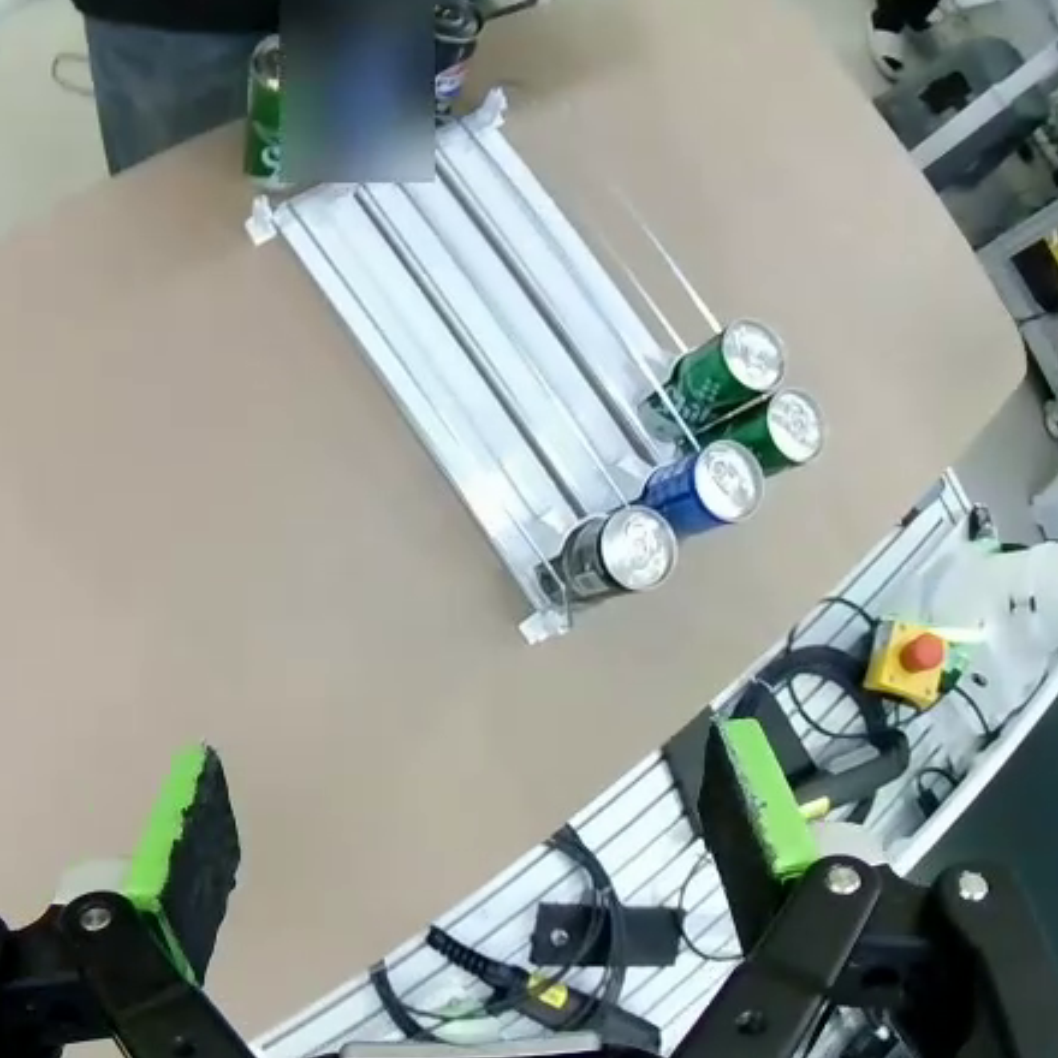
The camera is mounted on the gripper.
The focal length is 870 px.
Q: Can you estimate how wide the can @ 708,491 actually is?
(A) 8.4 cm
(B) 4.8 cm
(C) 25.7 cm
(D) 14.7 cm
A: (B)
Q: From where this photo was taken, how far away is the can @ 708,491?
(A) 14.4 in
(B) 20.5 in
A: (B)
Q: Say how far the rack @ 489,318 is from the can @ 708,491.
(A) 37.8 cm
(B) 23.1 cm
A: (B)
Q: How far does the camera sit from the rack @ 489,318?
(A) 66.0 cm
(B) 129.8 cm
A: (A)
